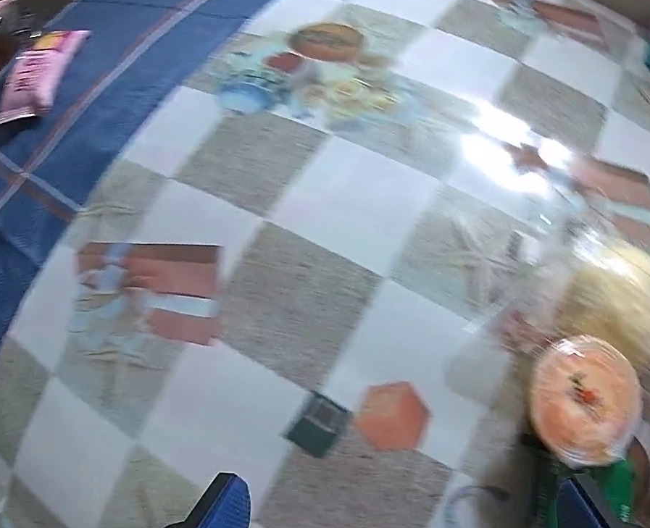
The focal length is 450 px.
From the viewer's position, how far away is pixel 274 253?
213 millimetres

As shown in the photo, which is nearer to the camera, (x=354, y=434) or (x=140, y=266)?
(x=354, y=434)

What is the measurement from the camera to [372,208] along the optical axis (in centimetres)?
21.8

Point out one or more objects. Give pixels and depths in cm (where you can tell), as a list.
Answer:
- pink packet (37,73)
- jelly cup (586,398): 13.6 cm

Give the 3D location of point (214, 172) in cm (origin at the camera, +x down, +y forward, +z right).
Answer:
(-5.2, 23.8, -6.1)

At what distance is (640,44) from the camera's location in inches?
10.66

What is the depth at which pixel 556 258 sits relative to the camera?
0.16 metres

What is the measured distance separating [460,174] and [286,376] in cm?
13.3

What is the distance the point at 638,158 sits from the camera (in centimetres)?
22.0

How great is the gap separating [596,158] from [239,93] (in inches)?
8.46

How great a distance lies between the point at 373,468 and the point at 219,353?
0.09 meters

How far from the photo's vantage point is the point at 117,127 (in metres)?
0.27

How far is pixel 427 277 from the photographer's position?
7.87 inches

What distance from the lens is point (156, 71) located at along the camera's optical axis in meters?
0.28

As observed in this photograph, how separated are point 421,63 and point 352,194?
111mm

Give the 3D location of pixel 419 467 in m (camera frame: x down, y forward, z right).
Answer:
(0.083, 0.166, 0.038)

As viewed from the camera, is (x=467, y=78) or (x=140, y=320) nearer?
(x=140, y=320)

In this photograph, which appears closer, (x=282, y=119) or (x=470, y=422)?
(x=470, y=422)
